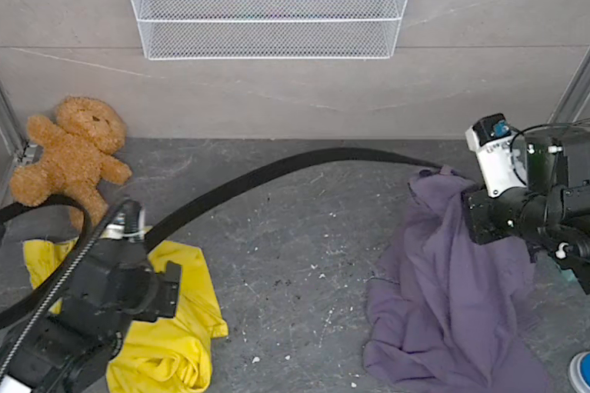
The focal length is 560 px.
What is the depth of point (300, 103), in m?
1.19
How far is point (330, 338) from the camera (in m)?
0.94
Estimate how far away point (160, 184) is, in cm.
115.7
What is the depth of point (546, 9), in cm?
102.7
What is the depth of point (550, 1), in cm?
101.3
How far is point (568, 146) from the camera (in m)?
0.53
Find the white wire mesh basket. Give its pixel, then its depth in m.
(171, 8), 0.910 m
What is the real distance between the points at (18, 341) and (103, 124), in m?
0.71
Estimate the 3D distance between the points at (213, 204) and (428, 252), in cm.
37.6
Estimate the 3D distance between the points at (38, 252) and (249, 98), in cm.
51.8
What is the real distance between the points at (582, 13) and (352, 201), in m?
0.55
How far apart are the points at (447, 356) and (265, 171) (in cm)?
41.8
